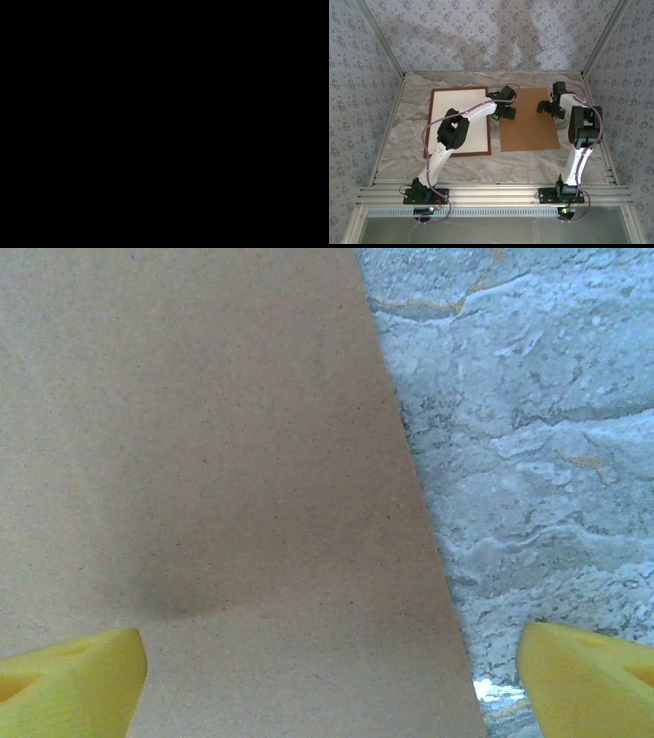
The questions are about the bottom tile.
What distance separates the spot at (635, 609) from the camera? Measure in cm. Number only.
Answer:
9
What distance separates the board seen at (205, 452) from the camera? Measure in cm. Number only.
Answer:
10
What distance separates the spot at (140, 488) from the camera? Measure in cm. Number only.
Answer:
10
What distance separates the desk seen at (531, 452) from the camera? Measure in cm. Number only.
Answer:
9
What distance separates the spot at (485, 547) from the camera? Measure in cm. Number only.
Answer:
9
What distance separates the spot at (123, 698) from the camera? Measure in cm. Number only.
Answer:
9
